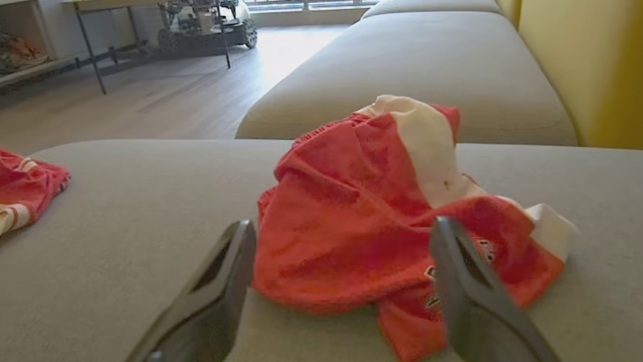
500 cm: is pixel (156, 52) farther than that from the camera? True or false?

False

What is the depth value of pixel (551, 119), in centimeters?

67.0 cm.

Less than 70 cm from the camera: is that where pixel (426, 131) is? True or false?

True

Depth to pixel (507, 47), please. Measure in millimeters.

Its depth is about 1020 mm.

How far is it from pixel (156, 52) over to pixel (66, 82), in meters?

Roughly 0.629 m.

